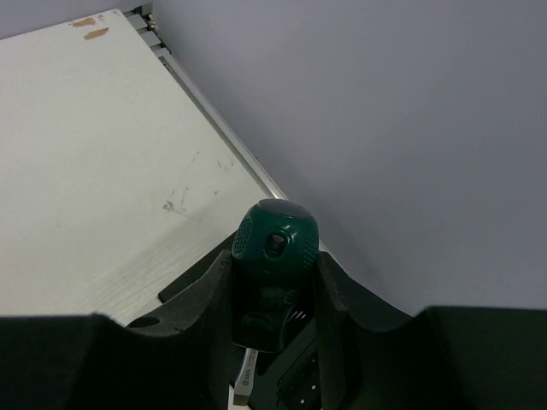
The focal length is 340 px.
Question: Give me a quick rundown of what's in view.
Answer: A dark green handled tool with a flat metal tip sits between two black gripper fingers at the bottom of the frame. Behind it is a white flat surface with some scuffs and brown worn patches, edged by a metal strip. A plain grey surface fills the right side.

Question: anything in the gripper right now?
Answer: A screwdriver with a dark green handle

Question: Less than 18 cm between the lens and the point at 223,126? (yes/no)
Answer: No.

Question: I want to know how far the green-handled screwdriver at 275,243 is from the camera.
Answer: 12.6 cm.

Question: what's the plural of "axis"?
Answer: Axes

